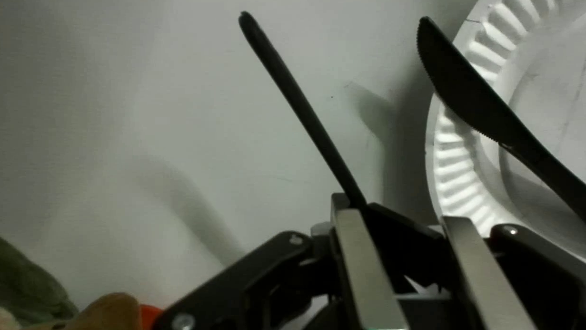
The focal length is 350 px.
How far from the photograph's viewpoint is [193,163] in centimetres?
22.5

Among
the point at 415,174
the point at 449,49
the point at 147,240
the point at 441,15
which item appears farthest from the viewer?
the point at 147,240

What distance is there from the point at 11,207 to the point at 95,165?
0.279 feet

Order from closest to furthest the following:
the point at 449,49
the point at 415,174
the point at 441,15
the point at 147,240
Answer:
1. the point at 449,49
2. the point at 441,15
3. the point at 415,174
4. the point at 147,240

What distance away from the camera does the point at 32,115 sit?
0.238 m

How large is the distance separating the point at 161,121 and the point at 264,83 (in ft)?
0.236

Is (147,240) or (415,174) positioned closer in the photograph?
(415,174)

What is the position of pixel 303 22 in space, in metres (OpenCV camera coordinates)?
(0.006, -0.078, 0.192)

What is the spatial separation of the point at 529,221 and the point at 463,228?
0.367 feet

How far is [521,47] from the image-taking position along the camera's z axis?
0.173 meters

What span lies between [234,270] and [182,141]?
0.140 m

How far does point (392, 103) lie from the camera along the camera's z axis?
0.196 metres

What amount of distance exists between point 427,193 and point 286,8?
0.437ft

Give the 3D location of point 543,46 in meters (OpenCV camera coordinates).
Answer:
(0.124, -0.059, 0.173)

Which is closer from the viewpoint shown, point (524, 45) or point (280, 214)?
point (524, 45)

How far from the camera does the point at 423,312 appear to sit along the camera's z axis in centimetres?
8.9

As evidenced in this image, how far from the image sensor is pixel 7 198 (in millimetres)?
261

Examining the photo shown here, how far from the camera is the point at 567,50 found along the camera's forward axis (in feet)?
0.565

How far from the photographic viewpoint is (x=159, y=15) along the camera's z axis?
0.206 meters

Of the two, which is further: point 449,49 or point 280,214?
point 280,214

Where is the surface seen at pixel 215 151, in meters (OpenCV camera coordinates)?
(-0.049, -0.008, 0.220)

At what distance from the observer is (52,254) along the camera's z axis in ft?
0.872

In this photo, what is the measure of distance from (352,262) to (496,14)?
0.137 m
